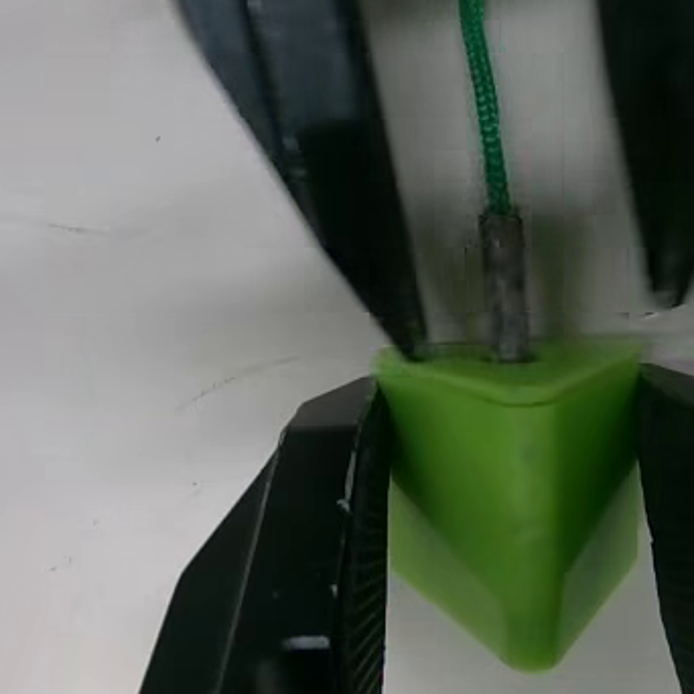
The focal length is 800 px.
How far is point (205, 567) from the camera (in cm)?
6.5
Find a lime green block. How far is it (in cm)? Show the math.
Location: (512, 496)
Endpoints: (507, 367), (524, 669)
Size in the image = √((524 - 507)² + (669 - 367)²) = 302 px
Actual size ≈ 3.2 cm
Distance from the camera = focal length · actual size / size in the image = 800 · 3.2 / 302 = 8.5 cm
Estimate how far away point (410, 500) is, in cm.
9.3
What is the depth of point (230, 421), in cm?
10.4
